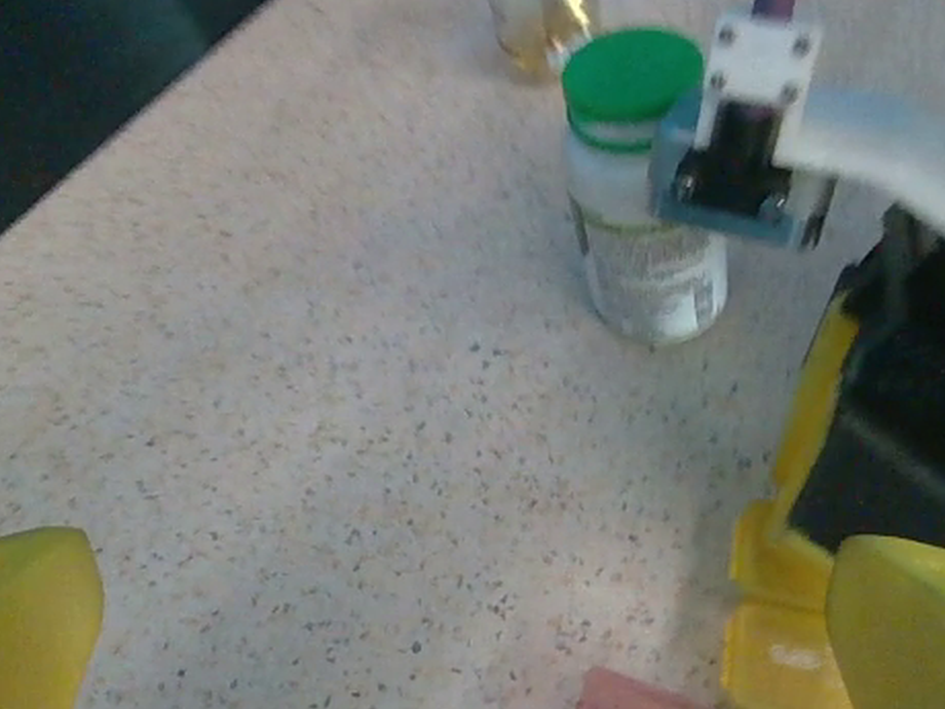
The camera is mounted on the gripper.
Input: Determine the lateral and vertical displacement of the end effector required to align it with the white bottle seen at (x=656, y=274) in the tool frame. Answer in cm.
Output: The gripper should go 6.2 cm to the right and 4.1 cm down.
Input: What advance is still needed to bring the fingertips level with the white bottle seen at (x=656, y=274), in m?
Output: Around 0.163 m forward.
